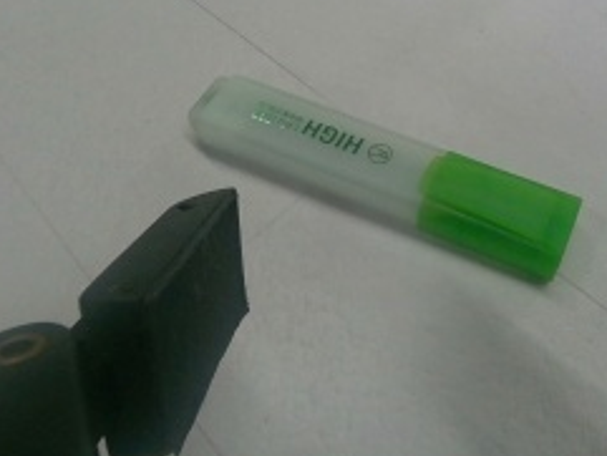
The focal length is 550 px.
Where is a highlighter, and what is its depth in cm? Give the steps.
Position in the image: (389, 177)
Opposite edges: (195, 105), (565, 244)
Apparent size = sqrt((565 - 195)**2 + (244 - 105)**2) = 395 px
Physical size ~ 12.0 cm
Depth = focal length * physical size / apparent size = 550 * 12.0 / 395 = 16.7 cm
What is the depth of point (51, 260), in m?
0.163
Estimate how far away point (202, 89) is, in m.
0.197
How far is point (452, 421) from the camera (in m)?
0.131
